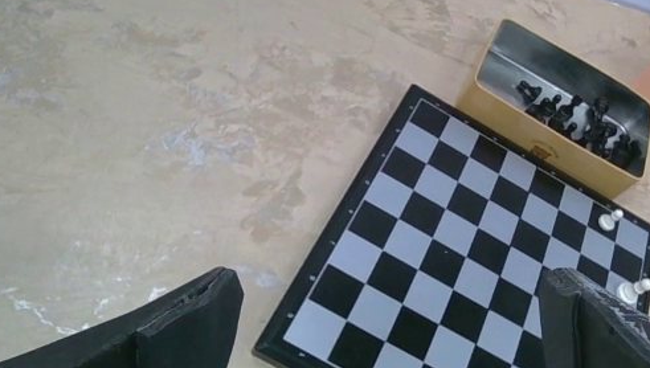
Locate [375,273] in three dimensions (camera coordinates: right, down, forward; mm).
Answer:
(38, 67, 426)

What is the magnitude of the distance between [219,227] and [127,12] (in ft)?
0.699

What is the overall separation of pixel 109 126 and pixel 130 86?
40 mm

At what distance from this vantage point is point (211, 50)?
517mm

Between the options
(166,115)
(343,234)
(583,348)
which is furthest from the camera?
(166,115)

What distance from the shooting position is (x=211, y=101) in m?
0.491

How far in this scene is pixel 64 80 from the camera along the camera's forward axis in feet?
1.548

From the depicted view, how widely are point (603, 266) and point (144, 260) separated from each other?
372 mm

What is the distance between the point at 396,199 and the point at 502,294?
115 millimetres

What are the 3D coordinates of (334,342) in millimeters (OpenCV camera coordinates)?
(7, 109, 396)

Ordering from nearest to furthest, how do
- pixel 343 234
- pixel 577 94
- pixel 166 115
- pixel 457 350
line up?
pixel 457 350 → pixel 343 234 → pixel 166 115 → pixel 577 94

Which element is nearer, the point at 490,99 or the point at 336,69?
the point at 490,99

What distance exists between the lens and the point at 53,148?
0.443 meters

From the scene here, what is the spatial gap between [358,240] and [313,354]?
92mm

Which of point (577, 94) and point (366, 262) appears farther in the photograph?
point (577, 94)

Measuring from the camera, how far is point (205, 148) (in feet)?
1.537

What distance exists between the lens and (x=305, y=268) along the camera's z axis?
0.419m

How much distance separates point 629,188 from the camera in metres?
0.548

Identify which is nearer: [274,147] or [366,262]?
[366,262]

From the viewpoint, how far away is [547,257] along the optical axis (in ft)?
1.528

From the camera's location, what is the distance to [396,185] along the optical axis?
18.47 inches

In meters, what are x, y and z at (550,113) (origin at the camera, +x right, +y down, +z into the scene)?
(0.234, -0.074, 0.563)

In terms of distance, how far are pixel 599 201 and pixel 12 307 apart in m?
0.470
